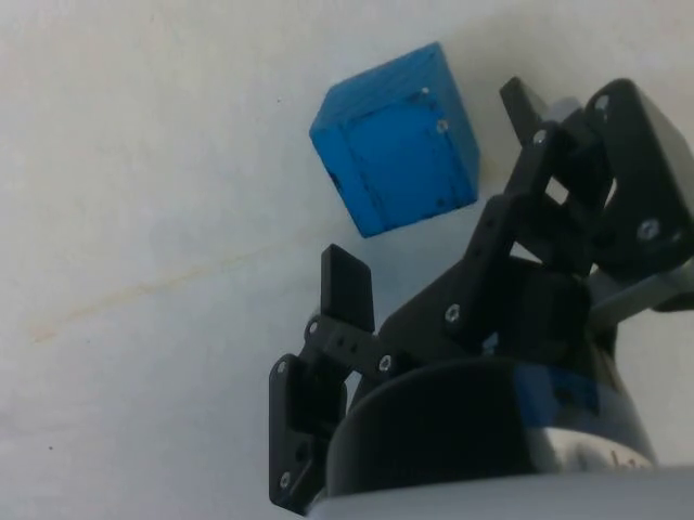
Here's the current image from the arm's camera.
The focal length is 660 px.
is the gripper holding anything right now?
no, it's empty
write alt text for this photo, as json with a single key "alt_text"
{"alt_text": "a black robot gripper with its jaws open near a worn blue cube on a pale surface"}
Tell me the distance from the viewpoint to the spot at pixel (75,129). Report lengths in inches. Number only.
12.3
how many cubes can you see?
just one
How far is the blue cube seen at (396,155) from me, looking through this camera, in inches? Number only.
9.4
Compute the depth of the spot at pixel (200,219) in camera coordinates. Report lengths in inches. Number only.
13.1
